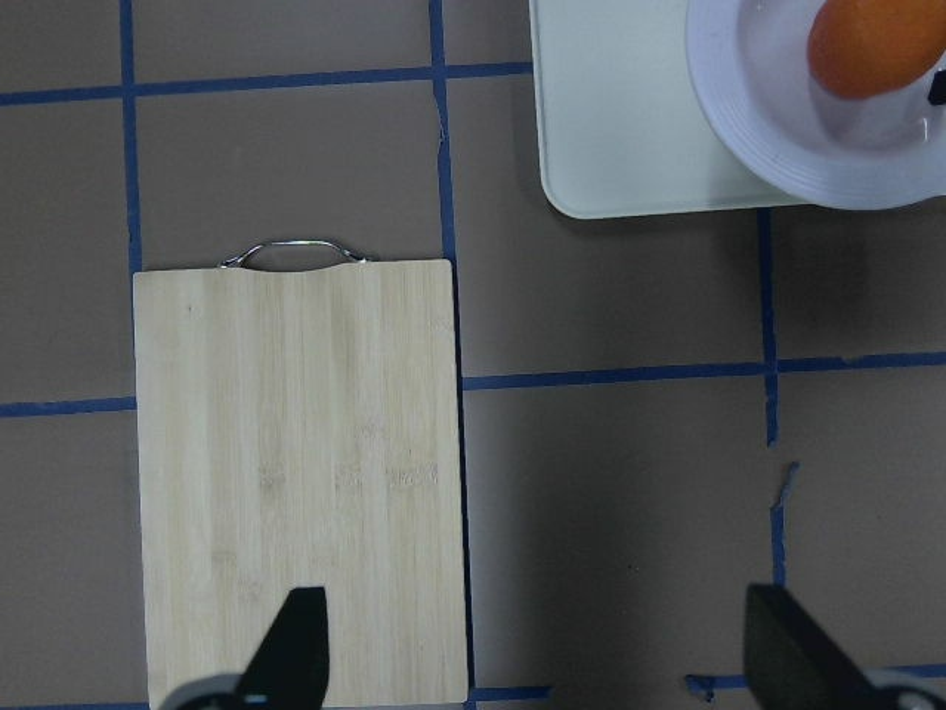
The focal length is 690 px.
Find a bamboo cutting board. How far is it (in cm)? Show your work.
Location: (300, 440)
Endpoints: (140, 493), (459, 481)
Span in pixels = √((459 − 140)² + (493 − 481)²) = 319 px
True span ≈ 24.4 cm
Depth = focal length × true span / span in pixels = 690 × 24.4 / 319 = 52.8 cm
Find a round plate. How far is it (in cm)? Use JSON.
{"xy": [872, 154], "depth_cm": 44.3}
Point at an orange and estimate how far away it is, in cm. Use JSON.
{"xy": [872, 48], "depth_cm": 40.0}
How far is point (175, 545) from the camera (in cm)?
52.1
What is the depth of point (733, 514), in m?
0.518
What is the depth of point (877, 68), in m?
0.410
